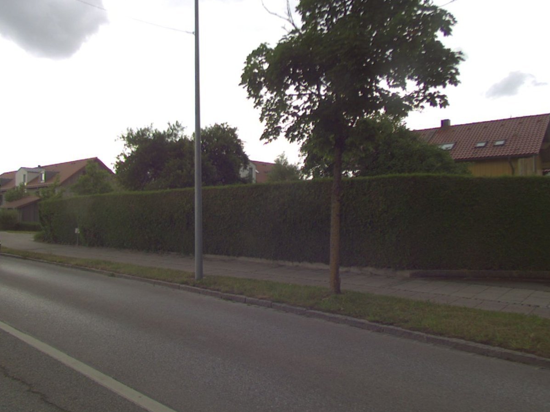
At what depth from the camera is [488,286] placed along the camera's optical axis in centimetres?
927

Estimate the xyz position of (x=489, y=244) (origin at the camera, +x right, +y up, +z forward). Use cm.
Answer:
(457, -81, 1064)

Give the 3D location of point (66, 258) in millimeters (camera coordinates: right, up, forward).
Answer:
(-6617, -1629, 13865)

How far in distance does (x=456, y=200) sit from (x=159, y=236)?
8.94m

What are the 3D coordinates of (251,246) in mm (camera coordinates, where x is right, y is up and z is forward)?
(-692, -1107, 12893)

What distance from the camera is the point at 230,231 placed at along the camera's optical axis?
13.2m

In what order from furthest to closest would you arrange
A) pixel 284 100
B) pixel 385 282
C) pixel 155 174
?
pixel 155 174
pixel 385 282
pixel 284 100

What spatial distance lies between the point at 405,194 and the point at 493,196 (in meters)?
1.87

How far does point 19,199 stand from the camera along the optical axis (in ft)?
147

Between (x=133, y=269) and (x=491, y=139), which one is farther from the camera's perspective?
(x=491, y=139)

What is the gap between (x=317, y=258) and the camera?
38.5 feet

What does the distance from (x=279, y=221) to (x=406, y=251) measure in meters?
3.23

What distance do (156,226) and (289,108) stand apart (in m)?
8.56

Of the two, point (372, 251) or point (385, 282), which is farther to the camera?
point (372, 251)

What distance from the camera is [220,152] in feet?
82.3

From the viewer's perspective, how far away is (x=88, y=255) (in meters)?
15.1

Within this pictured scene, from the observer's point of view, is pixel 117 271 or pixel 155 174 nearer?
pixel 117 271

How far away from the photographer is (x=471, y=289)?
9.02 m

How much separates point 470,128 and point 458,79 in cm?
2945

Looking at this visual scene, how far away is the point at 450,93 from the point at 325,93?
205cm

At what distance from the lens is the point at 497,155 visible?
2915 centimetres

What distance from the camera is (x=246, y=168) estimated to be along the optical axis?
87.7 ft

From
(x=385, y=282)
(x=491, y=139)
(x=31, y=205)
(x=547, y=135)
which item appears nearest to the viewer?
(x=385, y=282)
